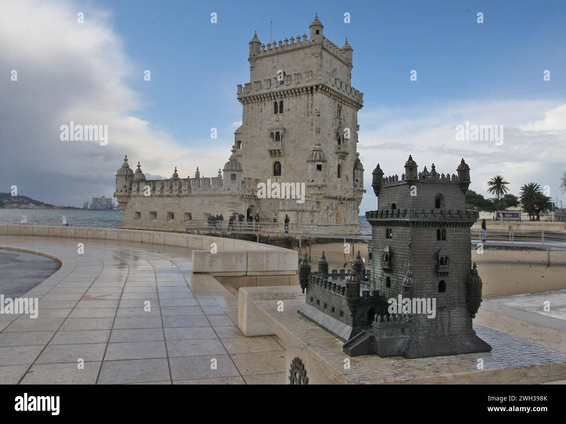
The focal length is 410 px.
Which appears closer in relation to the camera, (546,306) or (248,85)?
(546,306)

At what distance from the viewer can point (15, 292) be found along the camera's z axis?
9.27m

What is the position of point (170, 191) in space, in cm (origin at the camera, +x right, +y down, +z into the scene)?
(-1020, -183, 3661)

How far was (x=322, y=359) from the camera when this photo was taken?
10.6 feet

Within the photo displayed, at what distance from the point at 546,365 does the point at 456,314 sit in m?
0.72

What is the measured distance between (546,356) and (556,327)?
1.46 metres

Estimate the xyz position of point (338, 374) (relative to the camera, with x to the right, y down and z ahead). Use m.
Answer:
(0.41, 1.20, 2.98)

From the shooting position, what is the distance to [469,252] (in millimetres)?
3680

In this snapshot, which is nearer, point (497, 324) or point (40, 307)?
point (497, 324)

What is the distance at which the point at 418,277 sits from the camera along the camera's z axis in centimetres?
347

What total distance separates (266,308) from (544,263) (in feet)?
88.7

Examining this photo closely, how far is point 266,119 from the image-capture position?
3827 cm

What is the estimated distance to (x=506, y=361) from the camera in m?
3.20

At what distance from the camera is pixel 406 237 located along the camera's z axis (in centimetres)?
353

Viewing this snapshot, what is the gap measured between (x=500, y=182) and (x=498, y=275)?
54.2 metres

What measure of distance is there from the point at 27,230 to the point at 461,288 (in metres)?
27.5

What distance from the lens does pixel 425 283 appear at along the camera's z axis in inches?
137

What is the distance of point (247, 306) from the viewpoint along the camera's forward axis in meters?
6.18

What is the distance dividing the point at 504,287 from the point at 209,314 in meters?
17.0

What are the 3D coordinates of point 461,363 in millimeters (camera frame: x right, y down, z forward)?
(1406, 1194, 3201)
